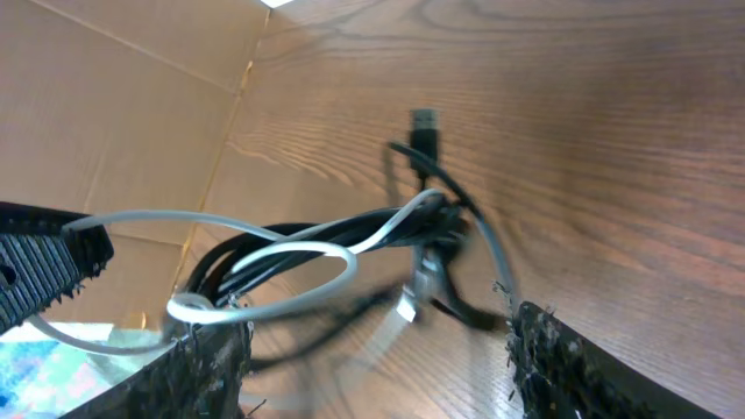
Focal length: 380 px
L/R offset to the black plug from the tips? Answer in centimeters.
6.3 centimetres to the right to line up with the black plug.
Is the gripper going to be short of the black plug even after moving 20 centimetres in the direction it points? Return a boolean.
True
